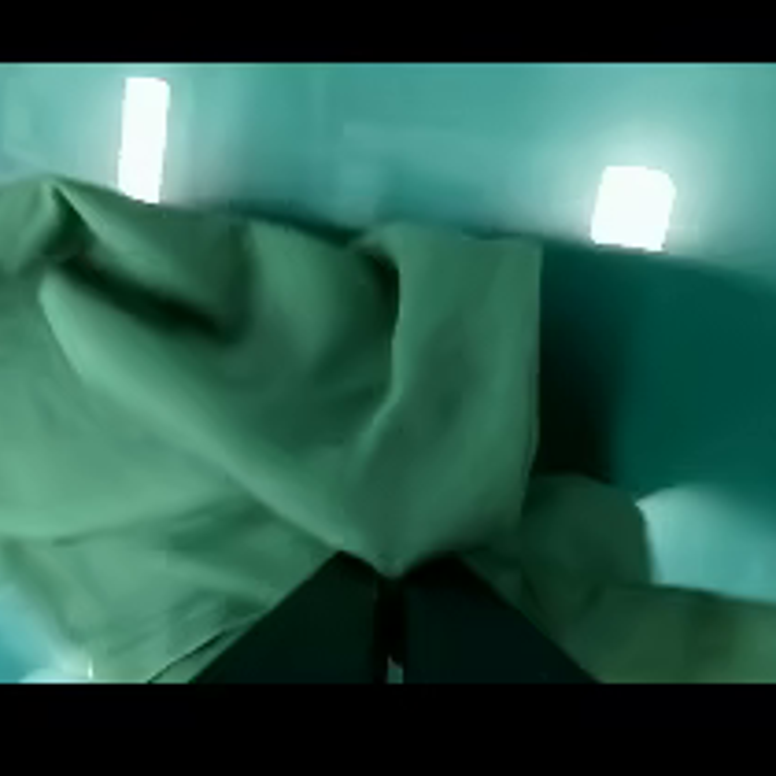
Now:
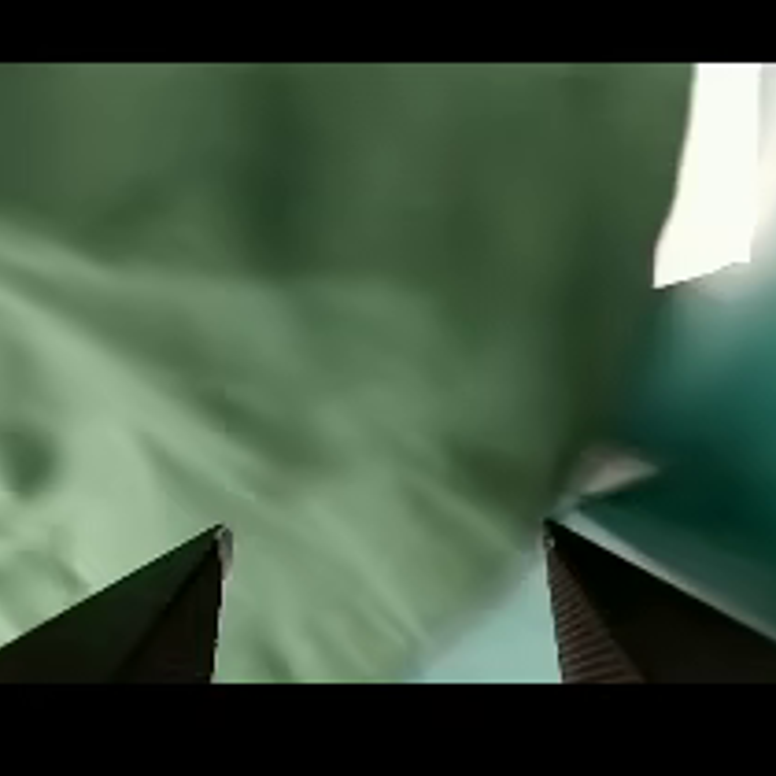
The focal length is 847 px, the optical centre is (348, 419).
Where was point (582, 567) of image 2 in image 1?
moved
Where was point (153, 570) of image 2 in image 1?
on the gripper
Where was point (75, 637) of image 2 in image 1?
on the gripper
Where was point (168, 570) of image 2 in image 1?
on the gripper
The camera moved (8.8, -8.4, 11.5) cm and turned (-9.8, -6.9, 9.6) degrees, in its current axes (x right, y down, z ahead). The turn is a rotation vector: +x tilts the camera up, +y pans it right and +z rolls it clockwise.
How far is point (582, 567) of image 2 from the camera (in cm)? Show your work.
In image 1: it moved, so can't triangulate
Depth ≈ 12.8 cm
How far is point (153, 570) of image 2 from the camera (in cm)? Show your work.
In image 1: it moves with the camera, so can't triangulate
Depth ≈ 14.2 cm
